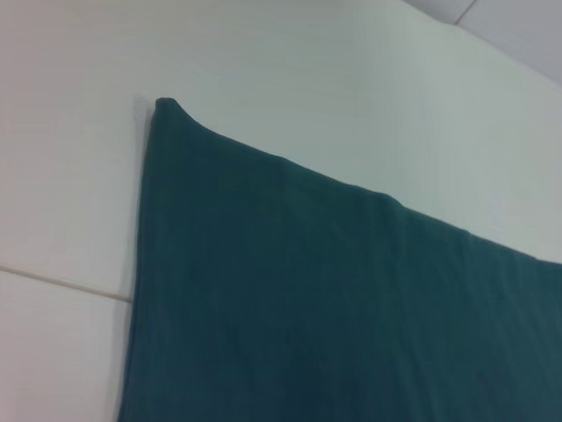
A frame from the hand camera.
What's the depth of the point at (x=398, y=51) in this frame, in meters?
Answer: Around 0.680 meters.
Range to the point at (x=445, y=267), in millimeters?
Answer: Around 454 millimeters.
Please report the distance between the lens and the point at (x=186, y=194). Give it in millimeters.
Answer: Around 359 millimeters.
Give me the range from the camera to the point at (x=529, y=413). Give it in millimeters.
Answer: Around 398 millimeters.
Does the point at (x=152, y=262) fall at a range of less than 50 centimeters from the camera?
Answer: Yes.
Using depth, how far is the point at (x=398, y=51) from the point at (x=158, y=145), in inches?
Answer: Around 15.2 inches.
